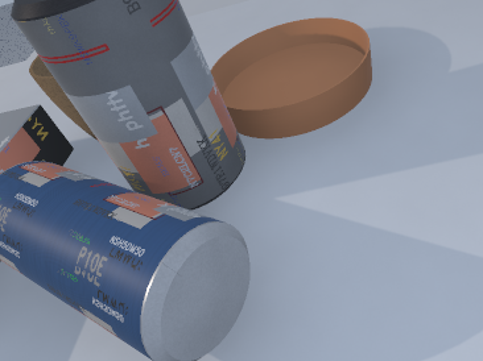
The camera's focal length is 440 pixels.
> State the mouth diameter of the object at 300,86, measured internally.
107 mm.
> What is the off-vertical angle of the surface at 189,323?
0°.
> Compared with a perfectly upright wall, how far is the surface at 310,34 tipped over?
5°.
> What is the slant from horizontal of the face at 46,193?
3°.
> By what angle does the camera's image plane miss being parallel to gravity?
40°.
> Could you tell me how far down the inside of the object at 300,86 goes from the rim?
19 mm.
